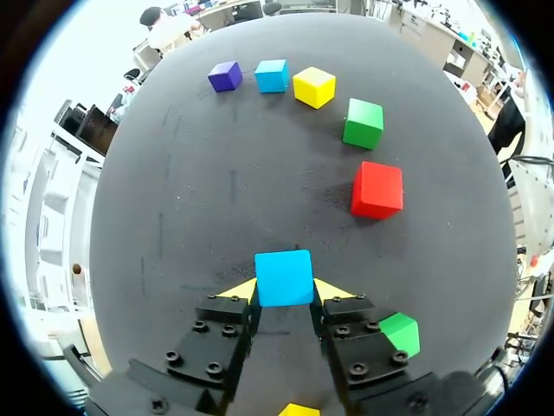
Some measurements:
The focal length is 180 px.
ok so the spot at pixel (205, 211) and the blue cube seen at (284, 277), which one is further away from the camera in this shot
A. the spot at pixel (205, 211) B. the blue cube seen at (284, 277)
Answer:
A
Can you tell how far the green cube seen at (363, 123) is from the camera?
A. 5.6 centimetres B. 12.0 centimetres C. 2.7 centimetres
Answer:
B
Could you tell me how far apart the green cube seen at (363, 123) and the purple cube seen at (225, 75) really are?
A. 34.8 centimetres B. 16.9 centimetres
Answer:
B
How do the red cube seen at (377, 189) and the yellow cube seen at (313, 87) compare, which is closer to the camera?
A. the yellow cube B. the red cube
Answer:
B
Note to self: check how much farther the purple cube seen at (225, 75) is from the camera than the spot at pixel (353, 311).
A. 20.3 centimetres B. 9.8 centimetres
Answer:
B
